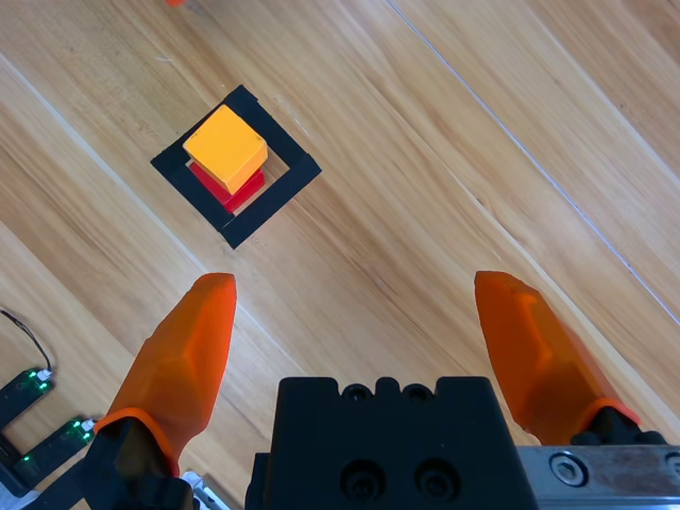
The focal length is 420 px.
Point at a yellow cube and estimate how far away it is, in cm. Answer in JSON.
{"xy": [225, 146], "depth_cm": 27.6}
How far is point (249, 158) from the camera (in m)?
0.278
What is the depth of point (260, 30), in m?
0.364
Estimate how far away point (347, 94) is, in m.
0.370
